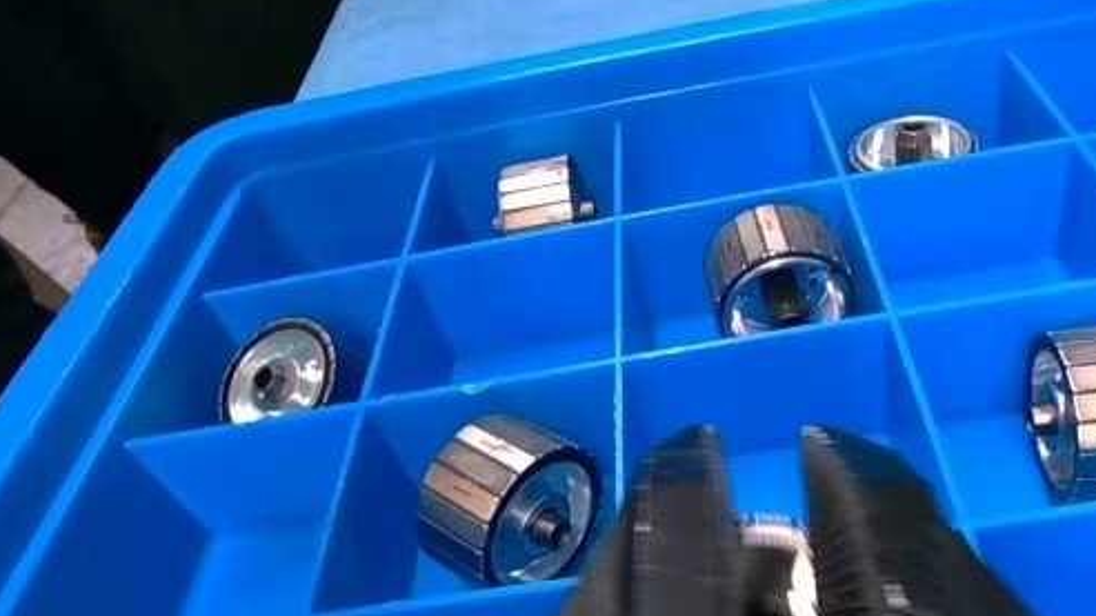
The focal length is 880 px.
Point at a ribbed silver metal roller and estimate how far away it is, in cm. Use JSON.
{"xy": [505, 490], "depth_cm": 14.7}
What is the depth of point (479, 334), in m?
0.21
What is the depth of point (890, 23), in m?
0.22
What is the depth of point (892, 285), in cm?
21.1
